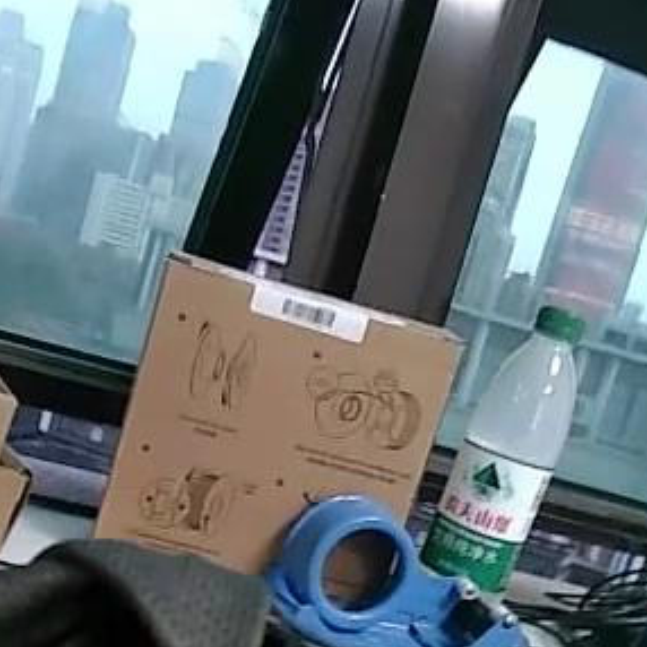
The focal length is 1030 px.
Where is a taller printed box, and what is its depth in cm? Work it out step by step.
Position in the image: (279, 397)
Edges: (134, 393), (422, 471)
Size in the image = √((422 − 134)² + (471 − 393)²) = 298 px
True size ≈ 18.3 cm
Distance = focal length × true size / size in the image = 1030 × 18.3 / 298 = 63.3 cm
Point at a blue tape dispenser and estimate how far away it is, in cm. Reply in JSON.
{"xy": [430, 618], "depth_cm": 63.3}
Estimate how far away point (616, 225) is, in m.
0.959
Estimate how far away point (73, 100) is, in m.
0.838
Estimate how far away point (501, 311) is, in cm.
95.7
